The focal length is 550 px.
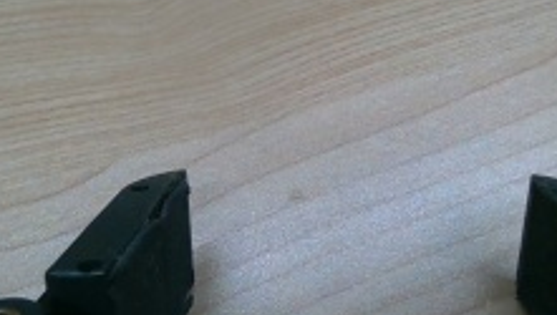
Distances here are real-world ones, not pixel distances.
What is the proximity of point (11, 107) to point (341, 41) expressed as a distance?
0.266 feet

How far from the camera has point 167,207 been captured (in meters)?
0.081

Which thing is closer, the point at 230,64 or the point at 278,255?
the point at 278,255

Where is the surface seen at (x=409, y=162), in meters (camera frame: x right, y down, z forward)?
(0.029, 0.001, 0.120)

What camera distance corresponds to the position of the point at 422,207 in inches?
4.47

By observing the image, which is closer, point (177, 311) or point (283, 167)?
point (177, 311)

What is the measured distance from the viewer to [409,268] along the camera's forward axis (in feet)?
0.349

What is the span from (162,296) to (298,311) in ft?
0.110

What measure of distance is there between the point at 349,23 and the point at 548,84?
0.169ft

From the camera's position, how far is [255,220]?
0.114 meters

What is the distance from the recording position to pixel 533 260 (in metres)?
0.085

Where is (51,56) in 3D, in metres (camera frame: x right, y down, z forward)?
(-0.056, -0.025, 0.140)

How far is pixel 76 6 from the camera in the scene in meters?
0.150

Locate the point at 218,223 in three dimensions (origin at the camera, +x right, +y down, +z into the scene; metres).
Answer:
(-0.012, 0.014, 0.113)

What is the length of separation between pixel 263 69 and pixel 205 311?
6.1 cm

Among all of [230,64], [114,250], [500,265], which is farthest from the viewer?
[230,64]

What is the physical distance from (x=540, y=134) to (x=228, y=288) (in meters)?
0.078

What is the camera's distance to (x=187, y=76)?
13.5 cm

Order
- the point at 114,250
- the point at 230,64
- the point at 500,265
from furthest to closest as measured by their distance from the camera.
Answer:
the point at 230,64 > the point at 500,265 > the point at 114,250

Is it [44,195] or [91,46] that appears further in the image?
[91,46]

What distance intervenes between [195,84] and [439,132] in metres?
0.059

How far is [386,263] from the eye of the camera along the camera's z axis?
10.7cm

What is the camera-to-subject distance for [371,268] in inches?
4.21
